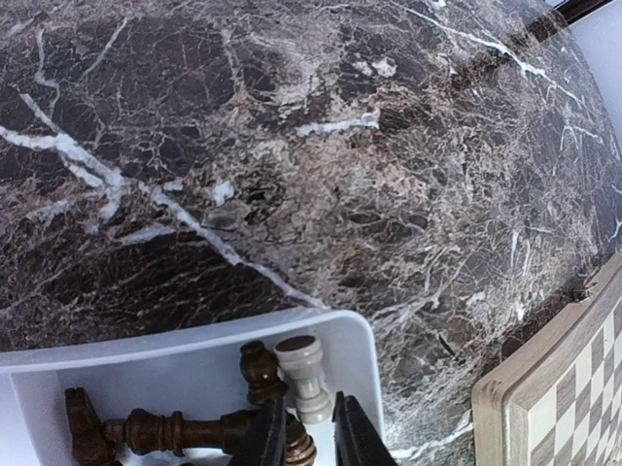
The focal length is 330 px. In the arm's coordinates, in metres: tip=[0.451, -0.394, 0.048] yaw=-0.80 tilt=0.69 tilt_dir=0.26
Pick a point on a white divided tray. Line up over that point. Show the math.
White divided tray: pixel (185, 371)
Going straight down, the gripper lands at: (302, 404)
Gap right in the picture ≈ -0.036 m
Gap up in the picture ≈ 0.010 m
Picture right, in the arm's axes = (cos(yaw), sin(yaw)) = (cos(-0.80), sin(-0.80)) = (0.697, -0.717)
Picture up, in the arm's axes = (-sin(yaw), cos(yaw)) = (0.717, 0.697)
Move = gap right × picture right + gap up × picture up = -0.036 × (0.697, -0.717) + 0.010 × (0.717, 0.697) = (-0.018, 0.033) m
Goal = tip + move = (0.451, -0.394) + (-0.018, 0.033) = (0.433, -0.361) m
Length of the move = √((-0.018)² + 0.033²) = 0.038 m
Lined up before moving (within 0.02 m)? 0.038 ≥ 0.02, so no
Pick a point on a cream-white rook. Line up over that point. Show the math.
Cream-white rook: pixel (298, 353)
Going straight down, the gripper lands at: (302, 404)
Gap right in the picture ≈ -0.002 m
Gap up in the picture ≈ 0.018 m
Picture right, in the arm's axes = (cos(yaw), sin(yaw)) = (cos(-0.80), sin(-0.80)) = (0.697, -0.717)
Picture up, in the arm's axes = (-sin(yaw), cos(yaw)) = (0.717, 0.697)
Move = gap right × picture right + gap up × picture up = -0.002 × (0.697, -0.717) + 0.018 × (0.717, 0.697) = (0.012, 0.014) m
Goal = tip + move = (0.451, -0.394) + (0.012, 0.014) = (0.463, -0.380) m
Length of the move = √(0.012² + 0.014²) = 0.018 m
Lined up before moving (within 0.02 m)? 0.018 < 0.02, so yes
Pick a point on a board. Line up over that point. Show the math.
Board: pixel (545, 407)
Going straight down, the gripper lands at: (302, 404)
Gap right in the picture ≈ 0.150 m
Gap up in the picture ≈ -0.041 m
Picture right, in the arm's axes = (cos(yaw), sin(yaw)) = (cos(-0.80), sin(-0.80)) = (0.697, -0.717)
Picture up, in the arm's axes = (-sin(yaw), cos(yaw)) = (0.717, 0.697)
Move = gap right × picture right + gap up × picture up = 0.150 × (0.697, -0.717) + (-0.041) × (0.717, 0.697) = (0.075, -0.136) m
Goal = tip + move = (0.451, -0.394) + (0.075, -0.136) = (0.526, -0.530) m
Length of the move = √(0.075² + (-0.136)²) = 0.155 m
Lined up before moving (within 0.02 m)? 0.155 ≥ 0.02, so no
